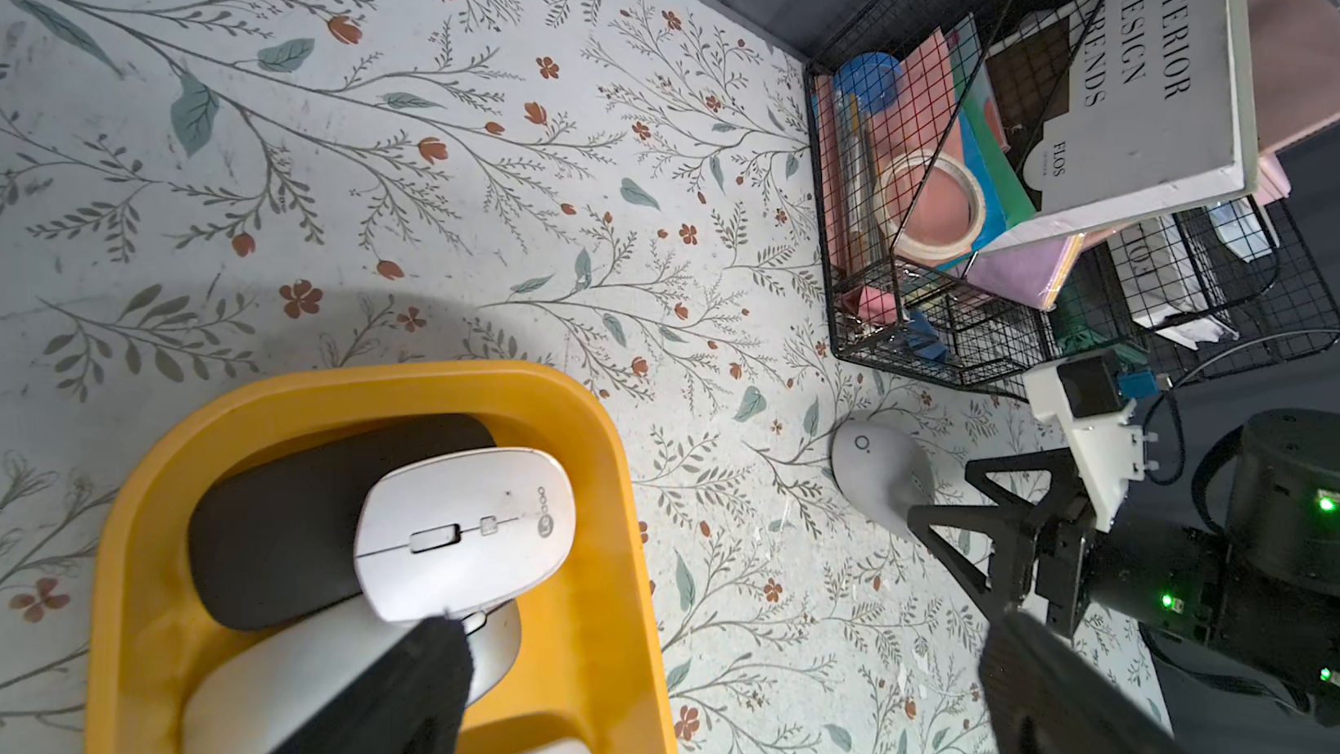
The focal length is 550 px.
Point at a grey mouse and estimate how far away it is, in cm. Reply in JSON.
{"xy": [877, 467], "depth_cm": 40.6}
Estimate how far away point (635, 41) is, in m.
0.434
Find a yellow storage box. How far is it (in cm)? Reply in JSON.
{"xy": [614, 605], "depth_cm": 24.7}
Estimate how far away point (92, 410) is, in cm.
20.2
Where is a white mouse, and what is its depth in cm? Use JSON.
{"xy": [464, 531], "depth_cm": 21.1}
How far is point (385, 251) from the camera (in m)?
0.279
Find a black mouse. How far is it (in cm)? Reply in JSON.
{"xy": [274, 519], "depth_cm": 20.8}
